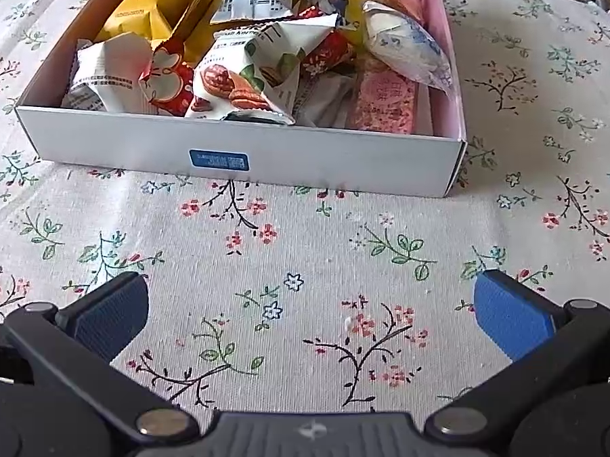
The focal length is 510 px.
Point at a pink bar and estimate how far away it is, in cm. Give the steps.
Position in the image: (386, 99)
Endpoints: (358, 93), (417, 103)
Apparent span = sqrt((417 - 358)**2 + (103 - 93)**2) = 60 px
Physical span ~ 3.4 cm
Depth = focal length * physical span / apparent span = 510 * 3.4 / 60 = 28.9 cm
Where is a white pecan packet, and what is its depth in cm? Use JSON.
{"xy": [246, 79], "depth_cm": 23.6}
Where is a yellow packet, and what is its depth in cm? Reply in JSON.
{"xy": [155, 6], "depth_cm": 31.5}
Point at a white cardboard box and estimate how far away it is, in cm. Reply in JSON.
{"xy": [111, 147], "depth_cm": 26.8}
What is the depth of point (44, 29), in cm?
39.8
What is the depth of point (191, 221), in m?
0.26
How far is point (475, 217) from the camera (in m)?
0.27
